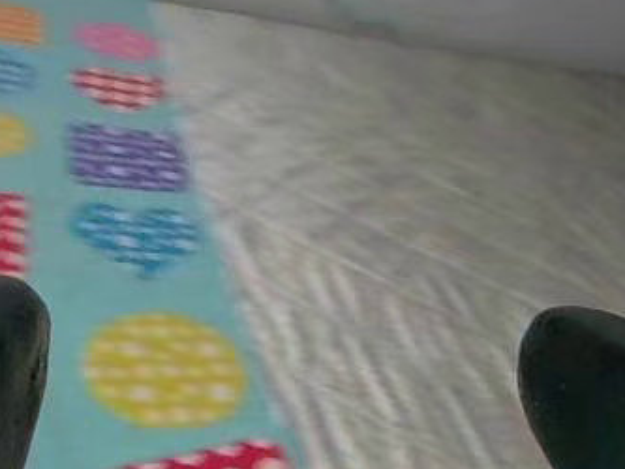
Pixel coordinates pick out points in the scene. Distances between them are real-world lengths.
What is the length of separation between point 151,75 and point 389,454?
2.201 ft

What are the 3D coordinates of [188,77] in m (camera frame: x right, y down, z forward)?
(-0.179, -0.224, 1.095)

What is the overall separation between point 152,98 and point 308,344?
18.55 inches

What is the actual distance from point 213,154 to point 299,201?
0.408 ft

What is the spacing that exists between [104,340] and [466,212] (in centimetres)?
53.4

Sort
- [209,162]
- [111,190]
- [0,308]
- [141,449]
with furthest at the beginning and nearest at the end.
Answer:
1. [209,162]
2. [111,190]
3. [141,449]
4. [0,308]

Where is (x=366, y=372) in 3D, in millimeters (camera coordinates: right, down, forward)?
(47, 122, 675)

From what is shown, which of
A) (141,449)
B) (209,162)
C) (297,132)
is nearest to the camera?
(141,449)

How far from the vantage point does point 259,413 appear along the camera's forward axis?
0.593m

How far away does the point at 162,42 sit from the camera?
117.2 cm

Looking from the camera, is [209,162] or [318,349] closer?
[318,349]

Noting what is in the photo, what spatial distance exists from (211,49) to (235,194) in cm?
43.0

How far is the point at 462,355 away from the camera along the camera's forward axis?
73.7 cm

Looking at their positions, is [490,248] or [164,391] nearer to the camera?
[164,391]

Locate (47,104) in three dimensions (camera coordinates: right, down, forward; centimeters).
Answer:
(-32.1, -15.8, 90.8)

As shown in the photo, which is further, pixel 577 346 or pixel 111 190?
pixel 111 190

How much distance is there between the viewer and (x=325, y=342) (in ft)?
2.274

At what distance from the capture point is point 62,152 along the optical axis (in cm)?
82.8

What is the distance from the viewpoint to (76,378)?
567mm

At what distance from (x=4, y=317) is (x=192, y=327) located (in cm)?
58.2

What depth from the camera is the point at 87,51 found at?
1.061m

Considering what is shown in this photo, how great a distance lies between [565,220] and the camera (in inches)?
41.51

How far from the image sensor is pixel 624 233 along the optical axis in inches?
42.28
